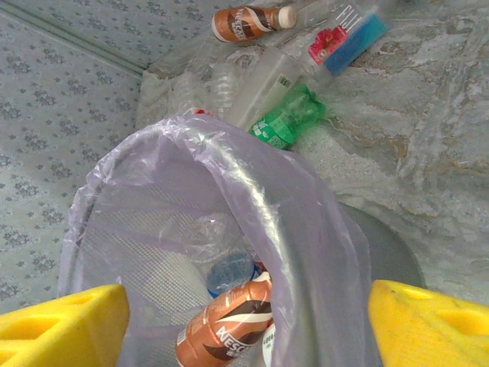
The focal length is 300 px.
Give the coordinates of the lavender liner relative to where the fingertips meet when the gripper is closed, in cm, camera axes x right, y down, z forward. (2.4, -0.6, 3.2)
